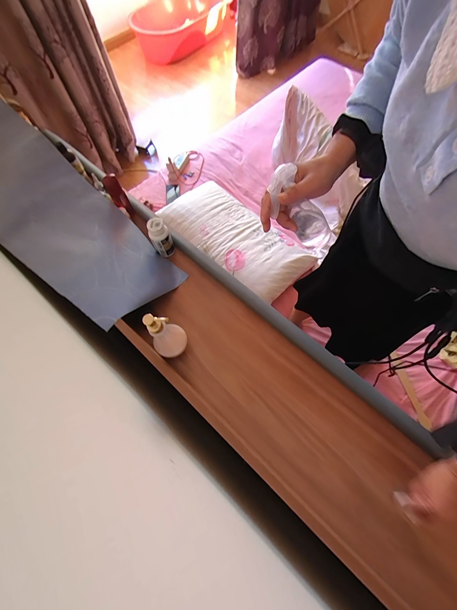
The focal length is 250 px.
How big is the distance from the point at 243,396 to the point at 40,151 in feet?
2.62

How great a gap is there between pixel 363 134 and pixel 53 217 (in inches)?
26.83

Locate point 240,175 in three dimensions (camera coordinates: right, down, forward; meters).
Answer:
(0.072, -0.762, 1.474)

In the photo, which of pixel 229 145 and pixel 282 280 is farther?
pixel 229 145

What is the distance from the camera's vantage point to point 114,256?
602mm

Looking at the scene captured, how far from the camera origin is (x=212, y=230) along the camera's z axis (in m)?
1.15

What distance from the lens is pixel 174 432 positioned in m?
0.53

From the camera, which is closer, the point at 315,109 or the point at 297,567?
the point at 297,567

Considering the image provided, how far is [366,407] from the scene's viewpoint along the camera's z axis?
0.57 m

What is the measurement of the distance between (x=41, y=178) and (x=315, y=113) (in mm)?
1193

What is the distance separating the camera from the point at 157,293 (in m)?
0.60

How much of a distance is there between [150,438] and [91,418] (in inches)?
6.32

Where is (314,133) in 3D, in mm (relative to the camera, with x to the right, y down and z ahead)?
(401, -800, 1171)

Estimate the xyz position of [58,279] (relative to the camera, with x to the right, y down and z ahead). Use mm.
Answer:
(-367, -55, 539)

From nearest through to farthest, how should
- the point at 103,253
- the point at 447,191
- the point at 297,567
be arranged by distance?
the point at 447,191
the point at 297,567
the point at 103,253

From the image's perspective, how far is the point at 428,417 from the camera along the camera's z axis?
913 millimetres

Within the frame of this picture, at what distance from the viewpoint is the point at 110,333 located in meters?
0.51

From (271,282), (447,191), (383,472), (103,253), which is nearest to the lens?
(447,191)

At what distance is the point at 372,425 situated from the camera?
1.800ft

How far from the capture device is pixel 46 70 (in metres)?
1.18

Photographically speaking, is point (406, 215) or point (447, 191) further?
point (406, 215)

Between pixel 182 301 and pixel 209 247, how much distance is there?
53.8cm

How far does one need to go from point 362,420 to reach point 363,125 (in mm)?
558
